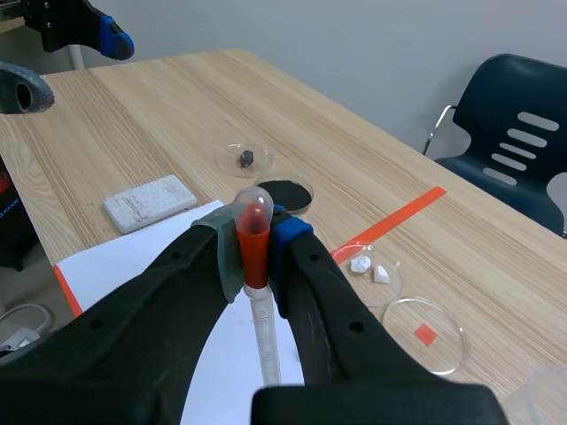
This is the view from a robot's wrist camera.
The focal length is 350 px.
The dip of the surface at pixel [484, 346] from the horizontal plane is 0 deg.
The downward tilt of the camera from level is 43 deg.
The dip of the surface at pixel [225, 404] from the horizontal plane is 1 deg.
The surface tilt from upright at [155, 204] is 90 deg.
